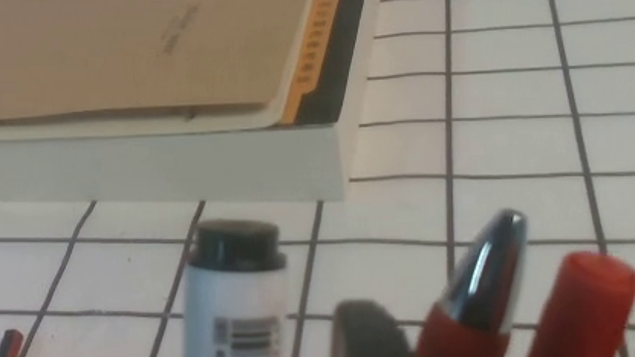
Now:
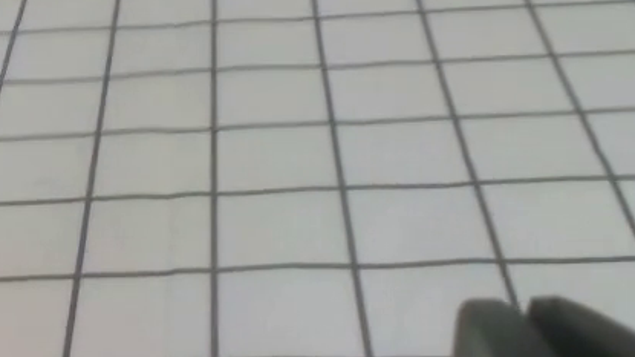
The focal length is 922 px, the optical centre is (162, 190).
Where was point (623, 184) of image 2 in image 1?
out of view
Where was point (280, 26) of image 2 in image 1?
out of view
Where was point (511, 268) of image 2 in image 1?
out of view
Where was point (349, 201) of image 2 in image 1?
out of view
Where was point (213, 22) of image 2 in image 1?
out of view
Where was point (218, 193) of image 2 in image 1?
out of view
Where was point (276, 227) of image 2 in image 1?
out of view
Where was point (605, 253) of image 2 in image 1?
out of view
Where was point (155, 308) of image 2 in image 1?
out of view
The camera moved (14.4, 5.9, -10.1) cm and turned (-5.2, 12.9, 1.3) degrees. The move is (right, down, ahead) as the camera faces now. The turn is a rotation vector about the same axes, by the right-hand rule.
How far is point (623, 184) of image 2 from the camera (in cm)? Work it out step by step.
In image 1: out of view, so can't triangulate
Depth ~ 33.1 cm
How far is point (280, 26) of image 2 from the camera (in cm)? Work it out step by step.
In image 1: out of view, so can't triangulate
Depth ~ 42.6 cm
